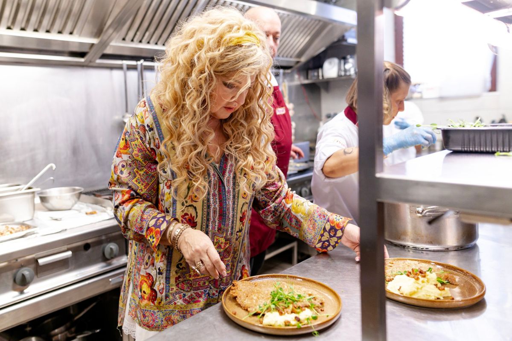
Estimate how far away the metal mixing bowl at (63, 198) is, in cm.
225.4
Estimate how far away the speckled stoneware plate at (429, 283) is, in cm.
117.1
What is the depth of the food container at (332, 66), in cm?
432.8
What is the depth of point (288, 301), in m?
1.08
